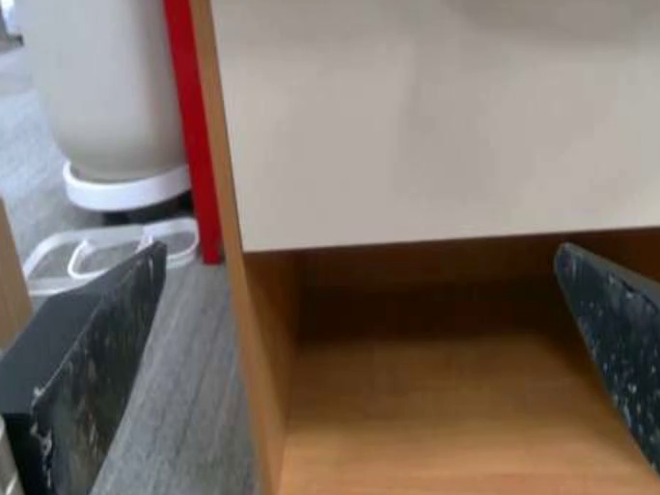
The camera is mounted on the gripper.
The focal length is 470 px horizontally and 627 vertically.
Of pixel (83, 328) and pixel (217, 13), the one farther from the camera is pixel (217, 13).
Pixel (654, 343) has a depth from the camera of 8.9 centimeters.
Pixel (307, 9) lies at roughly 27.0 centimeters from the camera.
Pixel (622, 116) lies at roughly 28.6 centimeters from the camera.
Measured from the camera, pixel (102, 0) is 80.0 centimeters away.
The picture puts pixel (94, 220) at a depth of 105.3 centimeters.
